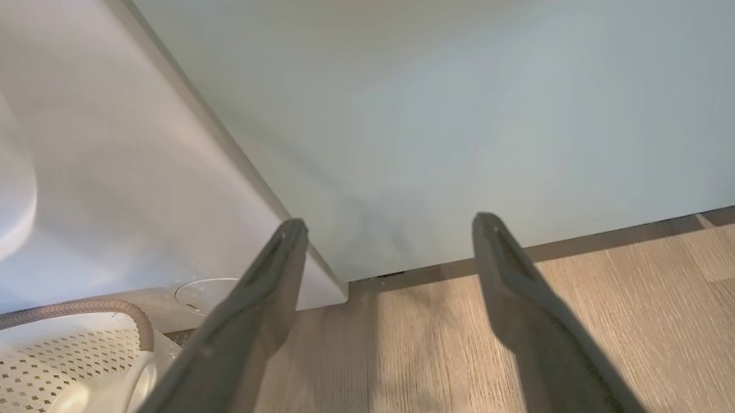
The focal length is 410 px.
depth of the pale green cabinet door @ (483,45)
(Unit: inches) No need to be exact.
The camera is 8 inches from the pale green cabinet door @ (483,45).
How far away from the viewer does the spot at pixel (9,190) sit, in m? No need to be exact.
0.29 meters or so.
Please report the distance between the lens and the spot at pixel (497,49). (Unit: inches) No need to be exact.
I'd say 8 inches.
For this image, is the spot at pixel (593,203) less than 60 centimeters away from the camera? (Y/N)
Y.
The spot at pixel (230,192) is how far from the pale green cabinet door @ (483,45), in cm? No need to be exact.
Looks like 19 centimeters.
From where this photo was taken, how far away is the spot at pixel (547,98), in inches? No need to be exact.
I'd say 9 inches.
